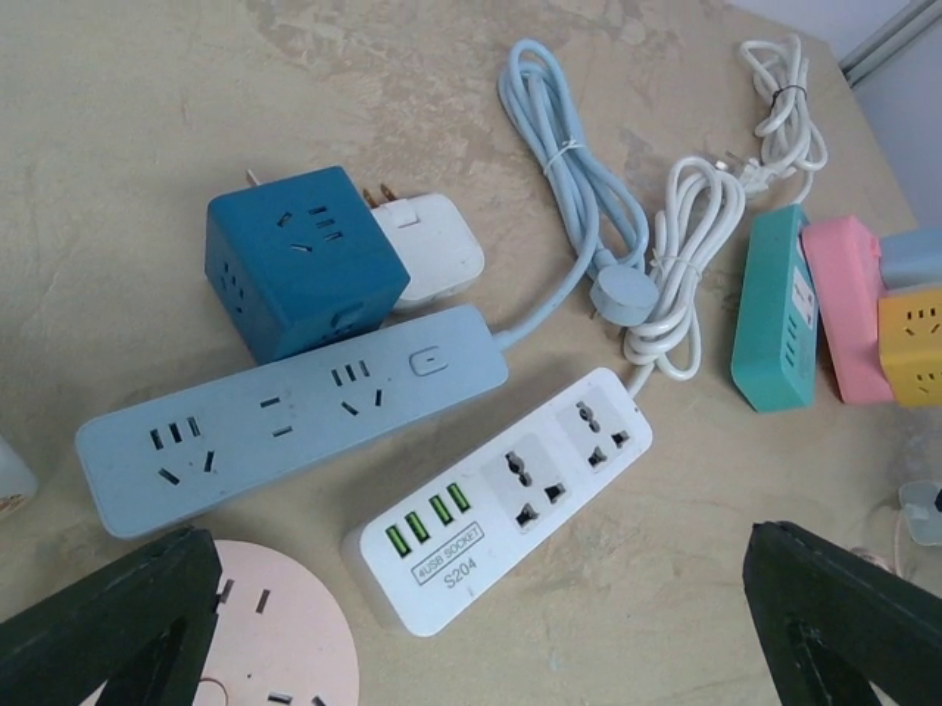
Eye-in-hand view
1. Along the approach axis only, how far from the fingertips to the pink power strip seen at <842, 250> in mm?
311 mm
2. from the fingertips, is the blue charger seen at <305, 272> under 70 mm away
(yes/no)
no
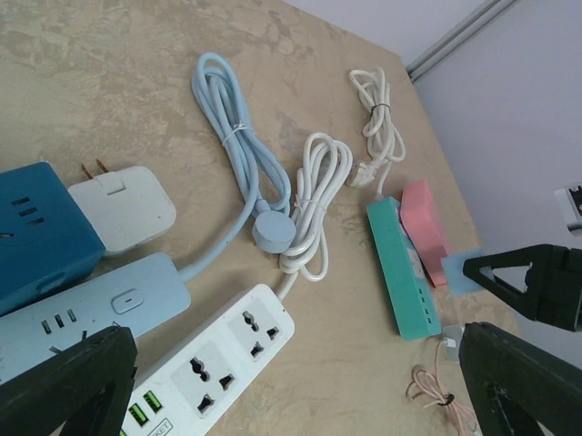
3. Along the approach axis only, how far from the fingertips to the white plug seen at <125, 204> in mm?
159 mm
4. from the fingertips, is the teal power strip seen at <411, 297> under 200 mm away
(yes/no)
no
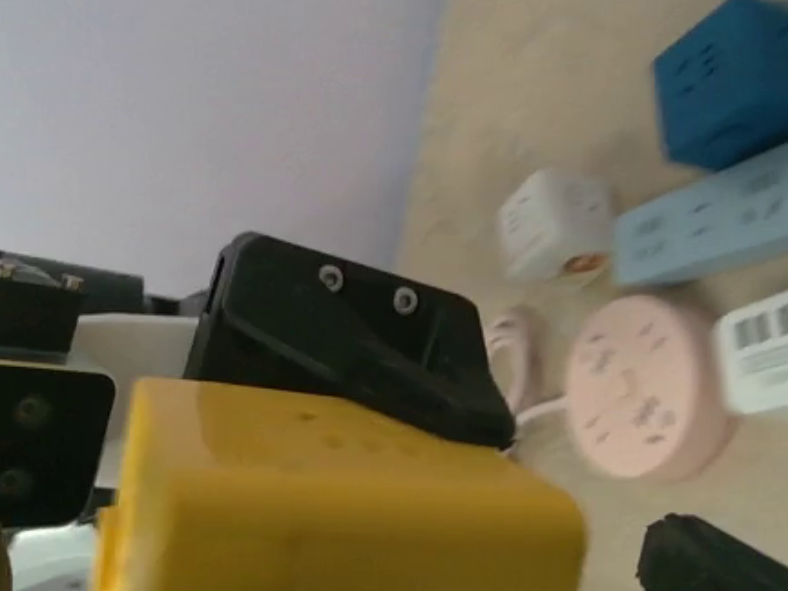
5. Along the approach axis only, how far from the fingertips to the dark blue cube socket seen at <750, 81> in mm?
250 mm
